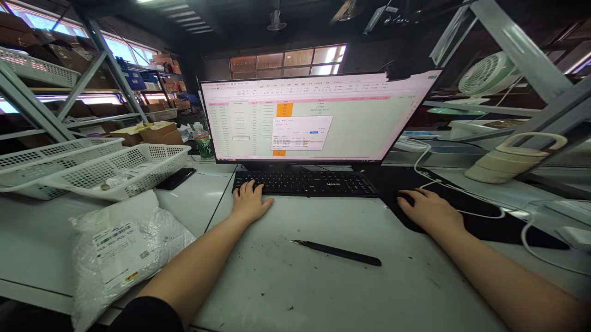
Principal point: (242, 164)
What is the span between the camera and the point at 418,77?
1.054 feet

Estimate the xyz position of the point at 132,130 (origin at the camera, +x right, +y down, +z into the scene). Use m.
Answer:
(-0.585, -0.242, 0.776)

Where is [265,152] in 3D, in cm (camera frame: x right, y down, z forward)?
(7.9, -5.3, 49.0)

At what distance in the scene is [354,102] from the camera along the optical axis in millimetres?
366

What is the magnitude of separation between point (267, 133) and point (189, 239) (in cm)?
41.8

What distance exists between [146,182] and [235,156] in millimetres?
335

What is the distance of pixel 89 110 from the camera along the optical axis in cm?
224.4

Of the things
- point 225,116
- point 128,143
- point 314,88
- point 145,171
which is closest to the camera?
point 314,88

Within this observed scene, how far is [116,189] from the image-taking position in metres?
0.422

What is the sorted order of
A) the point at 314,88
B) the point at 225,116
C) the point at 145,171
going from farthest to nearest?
the point at 145,171
the point at 225,116
the point at 314,88

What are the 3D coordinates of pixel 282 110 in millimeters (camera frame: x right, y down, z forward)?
(108, -195, 392)

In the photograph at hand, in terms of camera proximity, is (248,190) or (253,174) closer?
(248,190)

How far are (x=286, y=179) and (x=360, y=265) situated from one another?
11.85 inches

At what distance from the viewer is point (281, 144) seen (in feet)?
1.513

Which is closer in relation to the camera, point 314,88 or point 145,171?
point 314,88

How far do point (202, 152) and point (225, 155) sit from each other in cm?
27.2

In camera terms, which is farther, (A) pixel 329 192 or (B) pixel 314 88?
(A) pixel 329 192

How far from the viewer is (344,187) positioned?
46.3 centimetres

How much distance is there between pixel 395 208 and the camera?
397 mm

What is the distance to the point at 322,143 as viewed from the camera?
44.6 cm

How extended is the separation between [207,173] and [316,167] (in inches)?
17.85

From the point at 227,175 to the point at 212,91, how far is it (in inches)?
15.02

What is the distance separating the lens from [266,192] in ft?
1.528
